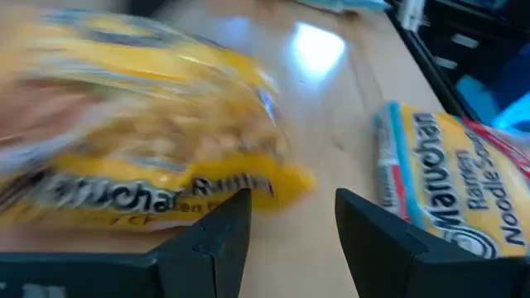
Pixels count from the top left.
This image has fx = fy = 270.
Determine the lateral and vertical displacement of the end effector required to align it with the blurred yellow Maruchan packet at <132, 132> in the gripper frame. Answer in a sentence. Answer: The sideways and vertical offset from the gripper's axis to the blurred yellow Maruchan packet at <132, 132> is 64 mm to the left and 27 mm up.
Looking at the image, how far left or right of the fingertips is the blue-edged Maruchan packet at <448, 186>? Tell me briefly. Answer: 85 mm to the right or so.
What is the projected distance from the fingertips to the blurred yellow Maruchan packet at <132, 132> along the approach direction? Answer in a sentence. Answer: The blurred yellow Maruchan packet at <132, 132> is 6 mm ahead.
